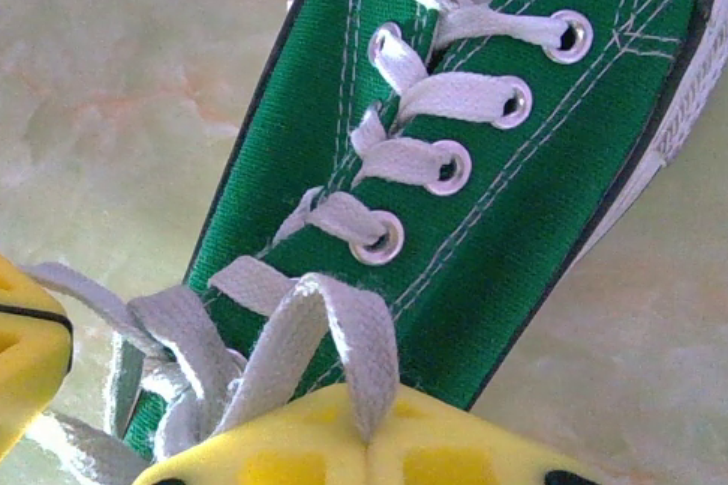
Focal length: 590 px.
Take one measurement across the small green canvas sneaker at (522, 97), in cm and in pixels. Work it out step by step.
True size: about 8.9 cm
Edges: (292, 4), (671, 158)
Size in the image = sqrt((671 - 292)^2 + (158 - 4)^2) = 409 px
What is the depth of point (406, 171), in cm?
9.9
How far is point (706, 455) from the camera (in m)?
0.122
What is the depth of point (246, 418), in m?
0.077
